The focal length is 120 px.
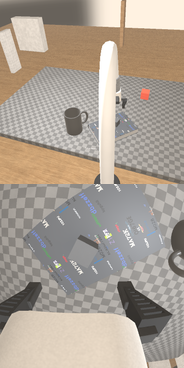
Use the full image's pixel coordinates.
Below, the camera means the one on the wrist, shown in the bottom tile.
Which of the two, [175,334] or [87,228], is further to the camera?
[175,334]

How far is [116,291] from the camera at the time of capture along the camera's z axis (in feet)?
0.779

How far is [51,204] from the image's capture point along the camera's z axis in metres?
0.159

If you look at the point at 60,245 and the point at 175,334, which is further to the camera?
the point at 175,334

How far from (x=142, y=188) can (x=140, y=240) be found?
8.8 cm

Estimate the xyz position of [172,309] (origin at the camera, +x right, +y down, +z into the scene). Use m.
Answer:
(0.216, 0.089, 0.261)

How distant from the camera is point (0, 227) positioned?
0.575 ft

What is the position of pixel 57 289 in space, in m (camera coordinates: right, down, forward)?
(-0.071, 0.028, 0.242)

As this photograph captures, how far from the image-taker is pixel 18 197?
0.149m

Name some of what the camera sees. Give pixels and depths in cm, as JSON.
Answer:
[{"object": "book", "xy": [101, 223], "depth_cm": 15.2}, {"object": "block", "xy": [83, 251], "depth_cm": 14.3}]

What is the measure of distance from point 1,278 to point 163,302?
16.00 inches

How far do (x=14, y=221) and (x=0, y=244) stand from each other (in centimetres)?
6.5

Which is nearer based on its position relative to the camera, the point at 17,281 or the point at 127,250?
the point at 127,250

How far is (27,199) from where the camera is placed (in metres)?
0.152

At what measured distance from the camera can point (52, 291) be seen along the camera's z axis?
9.70 inches

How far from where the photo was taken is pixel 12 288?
0.251m

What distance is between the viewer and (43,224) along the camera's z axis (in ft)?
0.505

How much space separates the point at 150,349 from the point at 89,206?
516 mm
